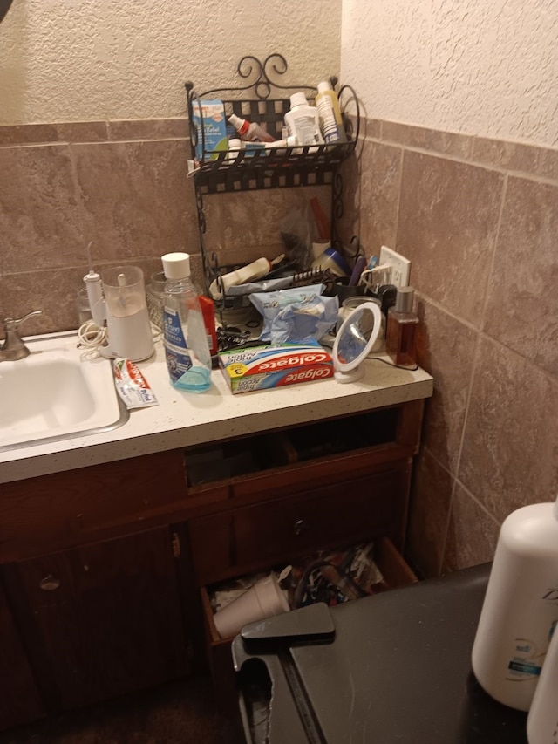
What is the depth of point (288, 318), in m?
1.164
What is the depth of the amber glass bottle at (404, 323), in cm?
109.2
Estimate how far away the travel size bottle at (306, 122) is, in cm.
120.3
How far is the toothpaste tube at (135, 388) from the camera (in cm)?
105.1
